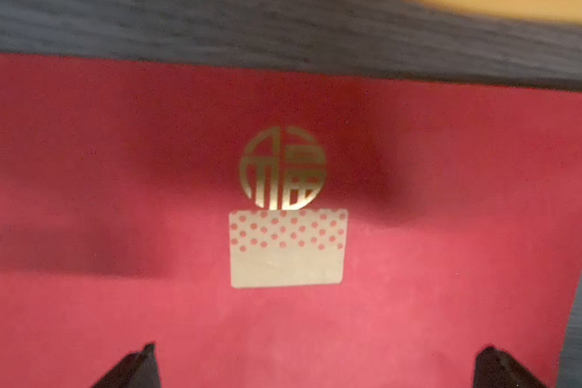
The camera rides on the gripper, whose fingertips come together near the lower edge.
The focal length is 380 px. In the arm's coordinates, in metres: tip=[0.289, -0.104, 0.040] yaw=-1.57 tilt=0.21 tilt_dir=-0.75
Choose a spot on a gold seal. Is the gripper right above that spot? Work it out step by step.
Gold seal: pixel (267, 162)
Going straight down, the gripper lands at: (293, 298)
Error right in the picture ≈ -0.007 m
Error up in the picture ≈ 0.045 m
Picture right, in the arm's axes = (cos(yaw), sin(yaw)) = (cos(-1.57), sin(-1.57)) = (0.001, -1.000)
Picture up, in the arm's axes = (-sin(yaw), cos(yaw)) = (1.000, 0.001)
Move = error right · picture right + error up · picture up = -0.007 · (0.001, -1.000) + 0.045 · (1.000, 0.001) = (0.045, 0.007) m
Goal = tip + move = (0.289, -0.104) + (0.045, 0.007) = (0.334, -0.097) m
Distance to move = √(0.045² + 0.007²) = 0.046 m
Lined up (within 0.02 m)? 0.046 ≥ 0.02, so no
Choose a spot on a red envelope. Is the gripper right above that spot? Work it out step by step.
Red envelope: pixel (46, 190)
Going straight down, the gripper lands at: (293, 298)
Error right in the picture ≈ -0.067 m
Error up in the picture ≈ 0.040 m
Picture right, in the arm's axes = (cos(yaw), sin(yaw)) = (cos(-1.57), sin(-1.57)) = (0.001, -1.000)
Picture up, in the arm's axes = (-sin(yaw), cos(yaw)) = (1.000, 0.001)
Move = error right · picture right + error up · picture up = -0.067 · (0.001, -1.000) + 0.040 · (1.000, 0.001) = (0.040, 0.067) m
Goal = tip + move = (0.289, -0.104) + (0.040, 0.067) = (0.329, -0.037) m
Distance to move = √(0.040² + 0.067²) = 0.078 m
Lined up (within 0.02 m)? 0.078 ≥ 0.02, so no
